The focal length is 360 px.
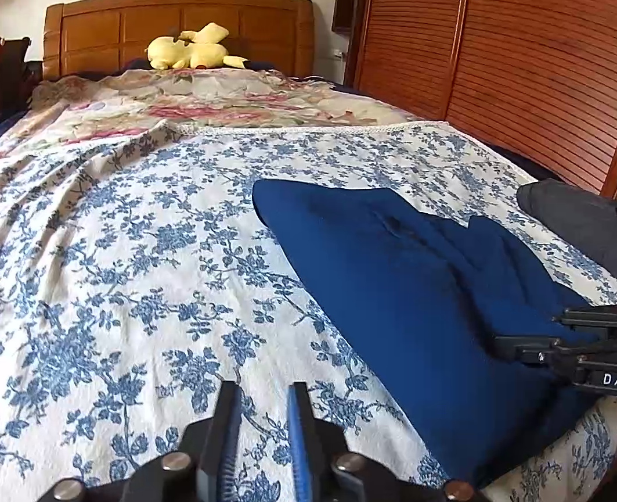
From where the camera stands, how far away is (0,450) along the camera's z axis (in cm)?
12.2

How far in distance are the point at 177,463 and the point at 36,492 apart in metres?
0.135

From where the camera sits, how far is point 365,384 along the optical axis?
22.5 centimetres

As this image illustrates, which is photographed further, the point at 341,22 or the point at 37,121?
the point at 341,22

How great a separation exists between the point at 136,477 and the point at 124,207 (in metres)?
0.426

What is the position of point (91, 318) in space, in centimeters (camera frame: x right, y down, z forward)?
(-17.2, 5.0, 24.3)

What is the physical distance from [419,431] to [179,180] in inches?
18.24

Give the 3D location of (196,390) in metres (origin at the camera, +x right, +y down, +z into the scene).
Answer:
(-0.069, 0.086, 0.201)

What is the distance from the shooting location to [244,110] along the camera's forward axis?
3.321 ft

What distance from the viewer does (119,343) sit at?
22.7cm

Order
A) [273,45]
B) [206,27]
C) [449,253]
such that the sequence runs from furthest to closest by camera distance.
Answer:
[273,45], [206,27], [449,253]

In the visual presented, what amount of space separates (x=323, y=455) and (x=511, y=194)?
746 mm

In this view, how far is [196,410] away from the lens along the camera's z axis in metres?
0.188

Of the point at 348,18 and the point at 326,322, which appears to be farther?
the point at 348,18

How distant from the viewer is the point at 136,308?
26.4cm

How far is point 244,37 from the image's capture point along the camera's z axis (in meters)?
1.669

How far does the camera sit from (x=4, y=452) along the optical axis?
0.121 m

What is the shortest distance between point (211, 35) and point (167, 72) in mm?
339

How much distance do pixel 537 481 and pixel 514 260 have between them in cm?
25.7

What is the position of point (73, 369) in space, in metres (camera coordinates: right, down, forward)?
(-0.159, 0.077, 0.194)

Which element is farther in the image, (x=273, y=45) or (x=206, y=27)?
(x=273, y=45)

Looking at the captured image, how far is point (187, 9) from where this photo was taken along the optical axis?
1491 mm

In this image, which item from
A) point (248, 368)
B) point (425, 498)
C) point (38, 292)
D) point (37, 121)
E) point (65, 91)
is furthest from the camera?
point (65, 91)
